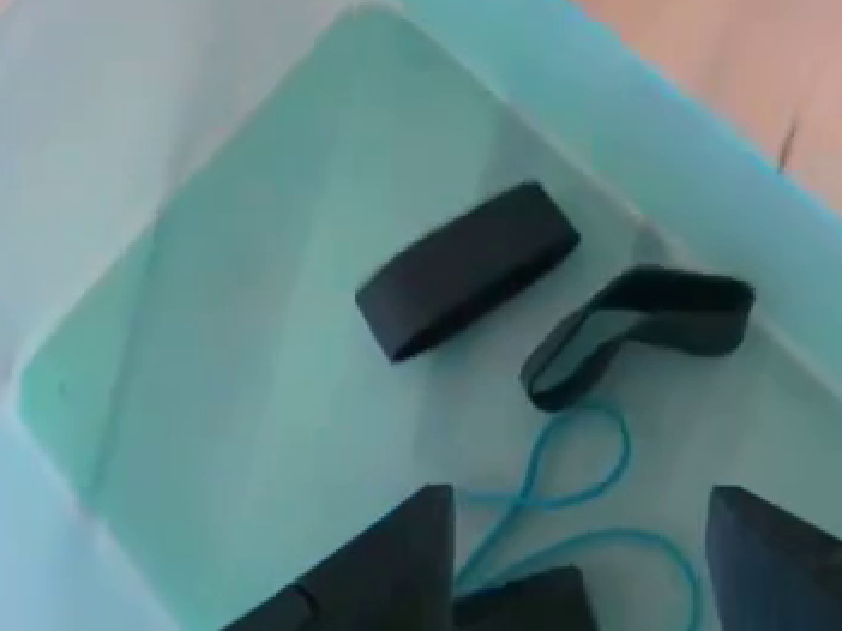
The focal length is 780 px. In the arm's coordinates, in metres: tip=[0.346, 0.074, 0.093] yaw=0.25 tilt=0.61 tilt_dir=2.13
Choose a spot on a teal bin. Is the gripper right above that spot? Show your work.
Teal bin: pixel (82, 416)
Where the gripper would land: (628, 537)
Offset right in the image ≈ -0.158 m
Offset up in the image ≈ 0.036 m
Image right, in the arm's axes = (cos(yaw), sin(yaw)) = (cos(0.25), sin(0.25)) = (0.969, 0.247)
Image up, in the arm's axes = (-sin(yaw), cos(yaw)) = (-0.247, 0.969)
Move = offset right × image right + offset up × image up = -0.158 × (0.969, 0.247) + 0.036 × (-0.247, 0.969) = (-0.162, -0.004) m
New position = tip + move = (0.346, 0.074) + (-0.162, -0.004) = (0.184, 0.070) m
Length of the move = √((-0.162)² + (-0.004)²) = 0.162 m
Lined up (within 0.02 m)? 0.162 ≥ 0.02, so no
